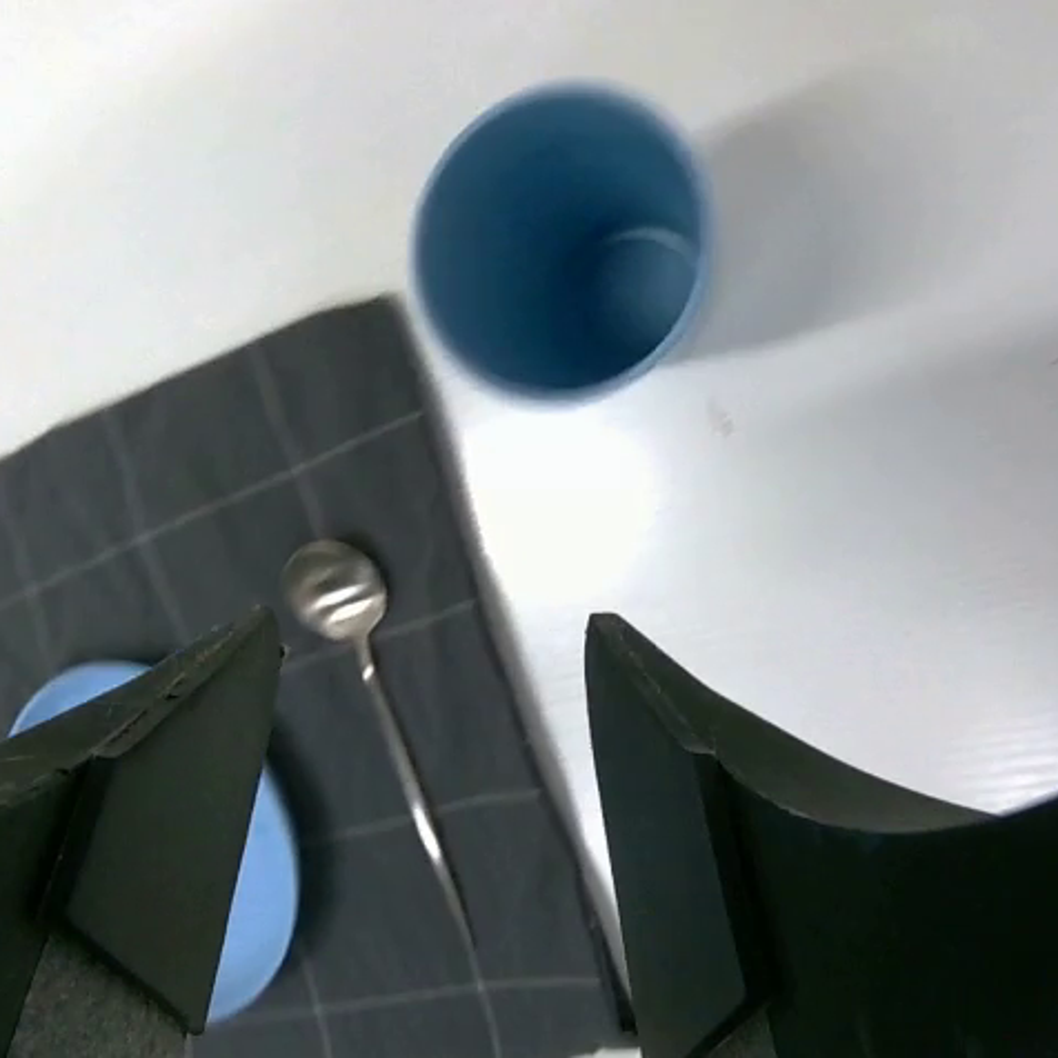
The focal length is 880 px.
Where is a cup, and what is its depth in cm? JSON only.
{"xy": [563, 212], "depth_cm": 30.8}
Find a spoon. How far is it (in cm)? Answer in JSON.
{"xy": [336, 592], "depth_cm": 41.4}
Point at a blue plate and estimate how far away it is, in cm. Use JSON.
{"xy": [267, 890], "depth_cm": 45.7}
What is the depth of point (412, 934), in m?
0.433
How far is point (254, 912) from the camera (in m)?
0.462
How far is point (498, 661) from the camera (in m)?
0.392
